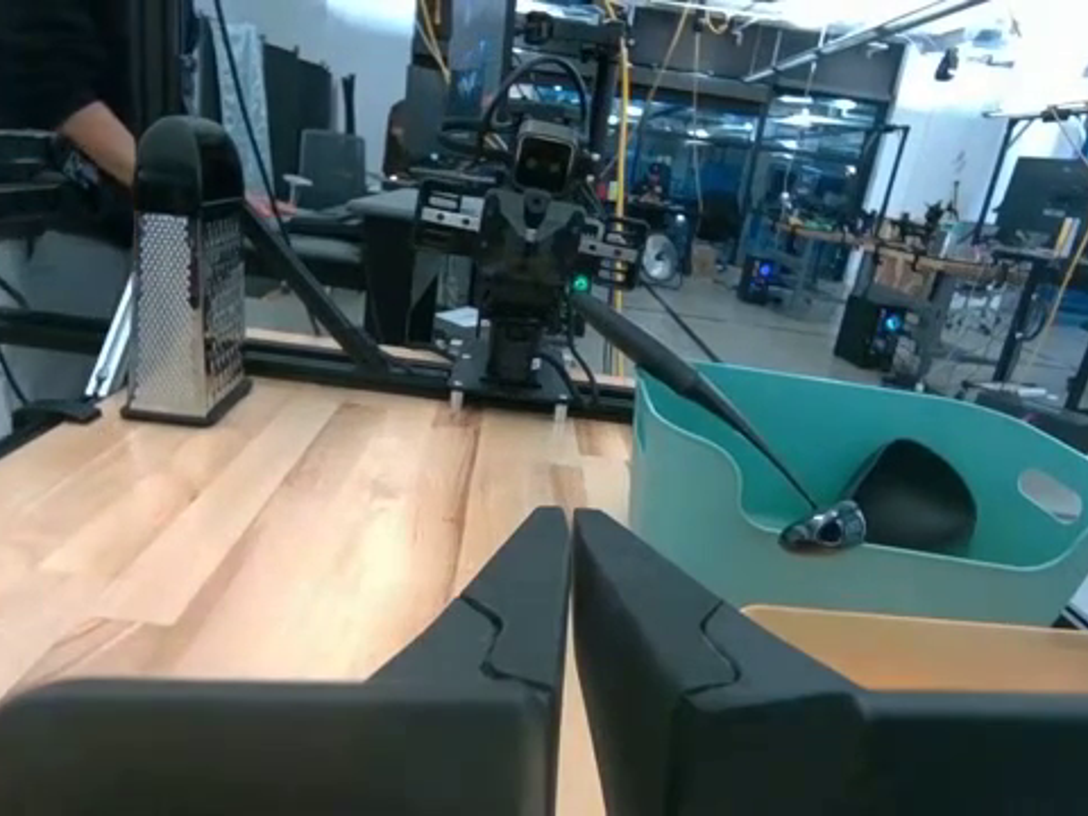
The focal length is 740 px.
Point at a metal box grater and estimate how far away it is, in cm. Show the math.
Pixel: (189, 384)
Edge pixels: (185, 422), (202, 121)
Apparent size = √((202 - 185)² + (422 - 121)²) = 301 px
Real size ≈ 24.6 cm
Depth = focal length · real size / apparent size = 740 · 24.6 / 301 = 60.5 cm
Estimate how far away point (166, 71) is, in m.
0.665
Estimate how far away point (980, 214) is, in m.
5.129
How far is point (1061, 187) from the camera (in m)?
4.117
